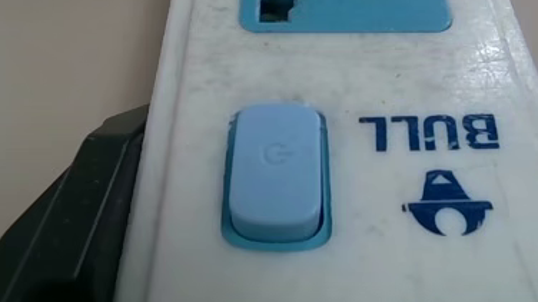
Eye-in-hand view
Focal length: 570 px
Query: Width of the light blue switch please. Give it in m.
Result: 0.01 m
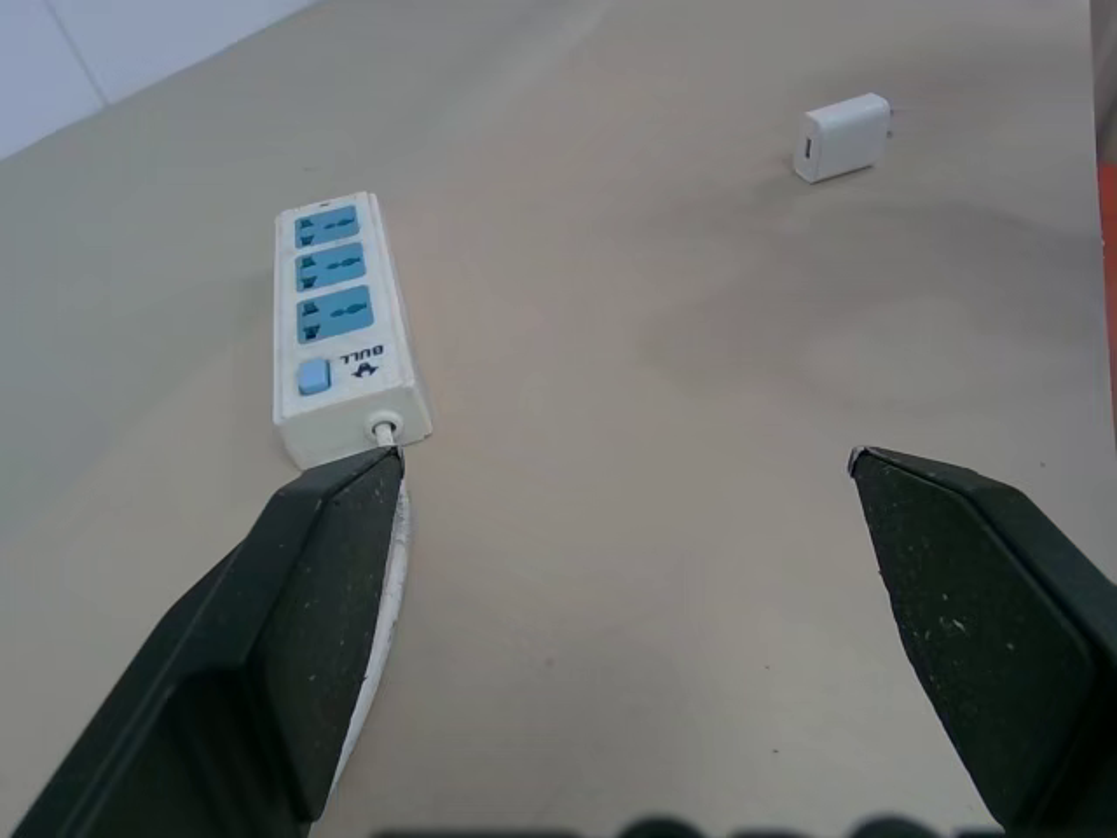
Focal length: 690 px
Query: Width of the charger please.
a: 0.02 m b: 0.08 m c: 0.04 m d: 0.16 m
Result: c
